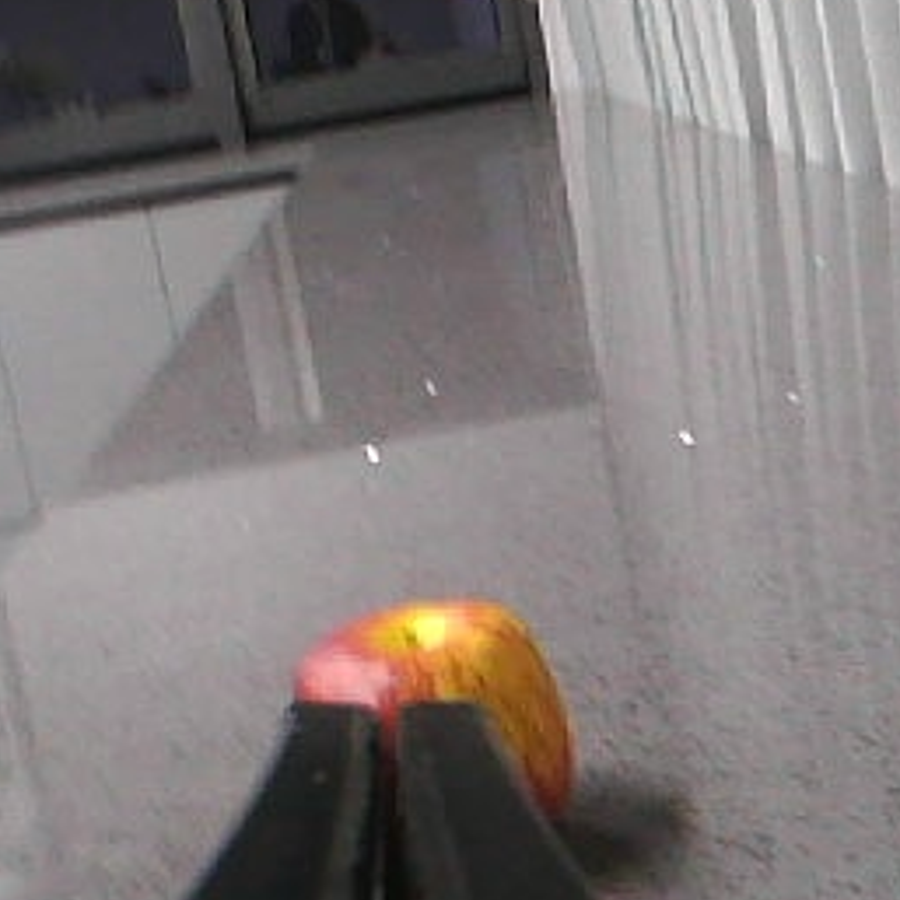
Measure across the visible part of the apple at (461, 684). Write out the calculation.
Actual size ~ 6.9 cm
Opposite edges: (333, 631), (569, 729)
Size in pixels = sqrt((569 - 333)**2 + (729 - 631)**2) = 256 px
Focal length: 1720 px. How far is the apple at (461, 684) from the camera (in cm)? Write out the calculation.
Depth = focal length * actual size / size in pixels = 1720 * 6.9 / 256 = 46.4 cm
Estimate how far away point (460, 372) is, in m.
1.119
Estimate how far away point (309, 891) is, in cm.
9.5
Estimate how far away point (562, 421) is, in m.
0.934
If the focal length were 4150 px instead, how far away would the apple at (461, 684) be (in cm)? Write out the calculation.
Depth = focal length * actual size / size in pixels = 4150 * 6.9 / 256 = 111.9 cm
